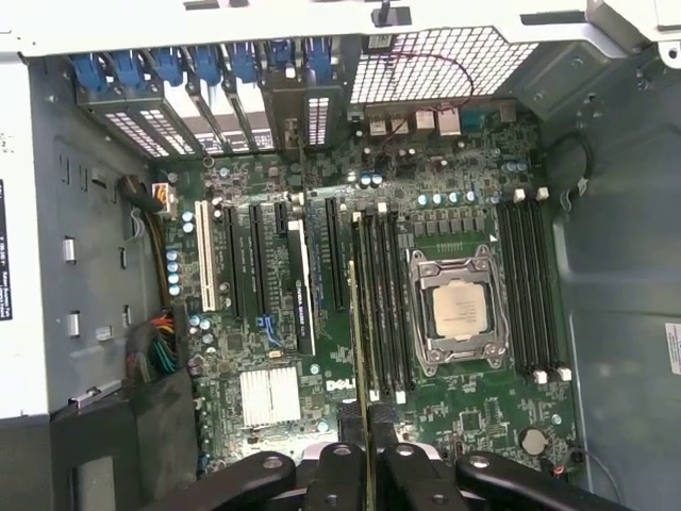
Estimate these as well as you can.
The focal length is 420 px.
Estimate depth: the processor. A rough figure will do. roughly 342 mm
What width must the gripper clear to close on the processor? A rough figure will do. roughly 44 mm
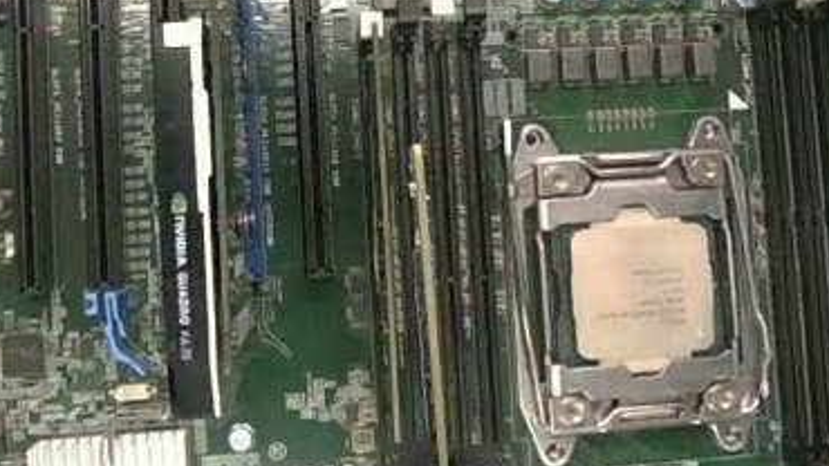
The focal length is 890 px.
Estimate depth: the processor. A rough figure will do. roughly 265 mm
